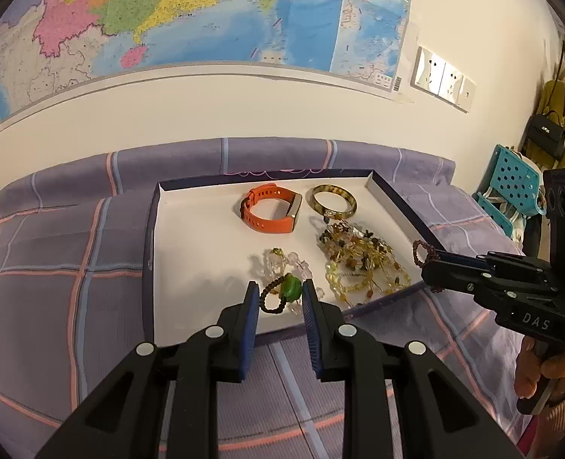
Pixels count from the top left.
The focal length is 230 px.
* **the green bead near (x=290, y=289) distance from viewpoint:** 12.4 cm
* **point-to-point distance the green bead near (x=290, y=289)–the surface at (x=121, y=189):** 29.1 cm
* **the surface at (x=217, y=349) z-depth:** 7.2 cm
